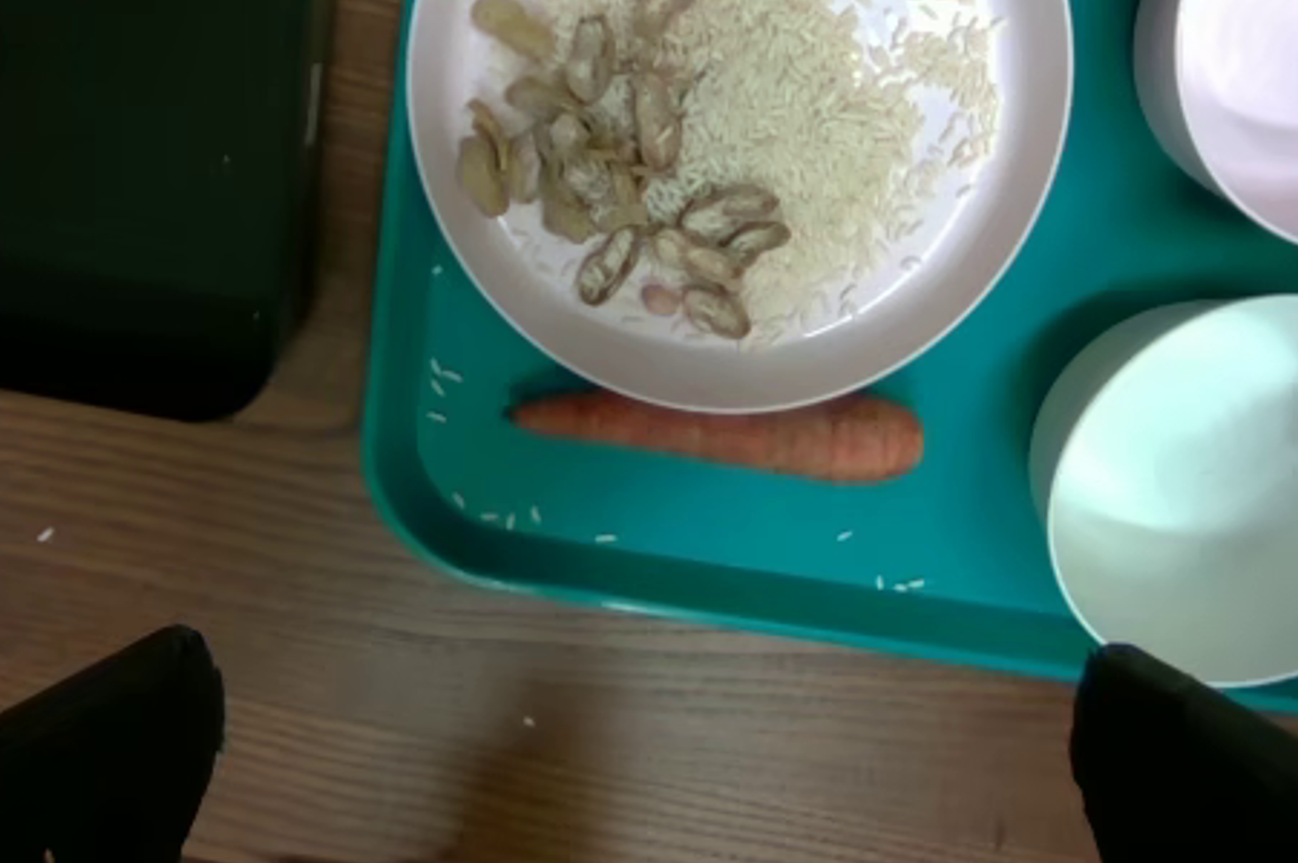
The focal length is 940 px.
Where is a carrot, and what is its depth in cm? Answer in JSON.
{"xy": [850, 438], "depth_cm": 28.3}
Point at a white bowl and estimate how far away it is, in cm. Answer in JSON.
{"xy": [1259, 407], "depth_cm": 30.3}
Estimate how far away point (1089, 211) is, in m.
0.289
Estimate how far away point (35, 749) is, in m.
0.068
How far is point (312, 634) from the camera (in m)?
0.331
